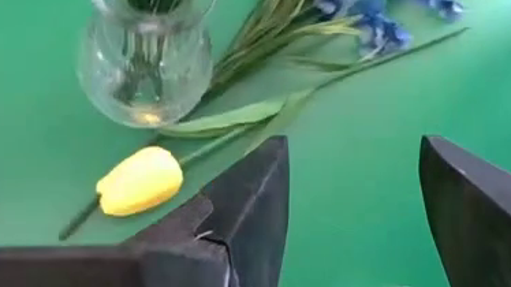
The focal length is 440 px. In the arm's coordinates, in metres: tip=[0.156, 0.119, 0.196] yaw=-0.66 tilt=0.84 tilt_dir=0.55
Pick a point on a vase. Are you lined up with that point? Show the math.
Vase: pixel (146, 55)
Spot straight below the gripper: (217, 232)
Gap right in the picture ≈ -0.055 m
Gap up in the picture ≈ 0.070 m
Picture right, in the arm's axes = (cos(yaw), sin(yaw)) = (cos(-0.66), sin(-0.66)) = (0.790, -0.613)
Picture up, in the arm's axes = (-sin(yaw), cos(yaw)) = (0.613, 0.790)
Move = gap right · picture right + gap up · picture up = -0.055 · (0.790, -0.613) + 0.070 · (0.613, 0.790) = (-0.001, 0.089) m
Target = tip + move = (0.156, 0.119) + (-0.001, 0.089) = (0.155, 0.208) m
Length of the move = √((-0.001)² + 0.089²) = 0.089 m
Lined up (within 0.02 m)? 0.089 ≥ 0.02, so no
